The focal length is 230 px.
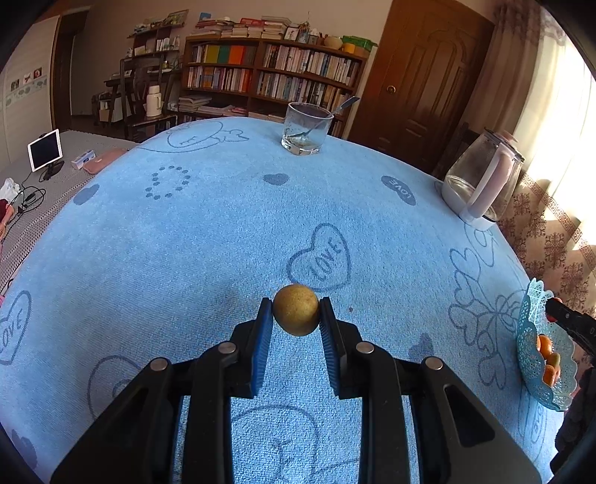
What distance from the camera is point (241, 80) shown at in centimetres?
156.0

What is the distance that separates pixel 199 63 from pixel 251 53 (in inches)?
21.98

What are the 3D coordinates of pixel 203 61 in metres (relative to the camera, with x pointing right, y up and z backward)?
(-0.868, 1.722, -1.502)

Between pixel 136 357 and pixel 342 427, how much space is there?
140 millimetres

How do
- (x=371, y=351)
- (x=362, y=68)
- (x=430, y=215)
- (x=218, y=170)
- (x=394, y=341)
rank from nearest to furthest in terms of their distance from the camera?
(x=371, y=351) → (x=394, y=341) → (x=218, y=170) → (x=430, y=215) → (x=362, y=68)

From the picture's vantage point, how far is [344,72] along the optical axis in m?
1.323

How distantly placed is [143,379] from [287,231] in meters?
0.181

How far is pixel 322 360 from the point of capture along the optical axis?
0.143m

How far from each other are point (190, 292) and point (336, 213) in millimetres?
176

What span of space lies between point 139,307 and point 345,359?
14.1cm

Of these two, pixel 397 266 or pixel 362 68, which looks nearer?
pixel 397 266

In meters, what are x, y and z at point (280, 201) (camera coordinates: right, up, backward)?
(-0.016, 0.048, -0.246)

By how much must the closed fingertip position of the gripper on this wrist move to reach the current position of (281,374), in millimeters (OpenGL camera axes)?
(-9, -48, 0)

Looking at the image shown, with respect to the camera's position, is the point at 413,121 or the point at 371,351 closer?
the point at 371,351

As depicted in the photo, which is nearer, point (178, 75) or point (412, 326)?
point (412, 326)

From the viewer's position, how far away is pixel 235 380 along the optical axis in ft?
0.209

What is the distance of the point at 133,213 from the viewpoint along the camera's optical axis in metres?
0.179

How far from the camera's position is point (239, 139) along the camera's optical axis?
343 mm

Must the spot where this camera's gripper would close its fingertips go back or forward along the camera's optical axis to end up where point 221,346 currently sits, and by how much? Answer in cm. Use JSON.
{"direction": "back", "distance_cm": 5.5}

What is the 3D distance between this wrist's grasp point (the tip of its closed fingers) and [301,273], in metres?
0.061

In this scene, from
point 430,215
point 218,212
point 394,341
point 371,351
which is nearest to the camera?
point 371,351

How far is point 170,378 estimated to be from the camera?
5.7cm

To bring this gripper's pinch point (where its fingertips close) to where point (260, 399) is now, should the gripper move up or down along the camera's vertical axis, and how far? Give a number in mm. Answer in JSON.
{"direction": "down", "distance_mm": 59}

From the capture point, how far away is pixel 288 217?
233 mm

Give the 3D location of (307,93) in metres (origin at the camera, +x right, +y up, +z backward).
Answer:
(0.095, 1.196, -1.521)

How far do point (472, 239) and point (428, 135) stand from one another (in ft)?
5.739

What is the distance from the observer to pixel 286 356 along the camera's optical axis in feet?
0.460
